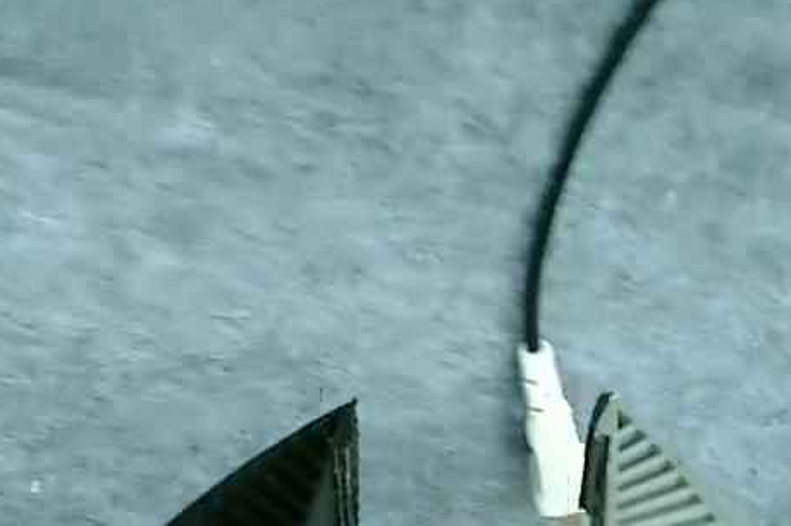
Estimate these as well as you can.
Question: I want to know how far the plug near (549, 446) is from the camera.
Answer: Its depth is about 17.9 centimeters.

Question: If you measured the plug near (549, 446) with a tape, what would you get along its longest side?
Answer: Somewhere around 4.2 centimeters.

Question: What's the grasp width for the plug near (549, 446)?
Answer: 1.1 centimeters or so.

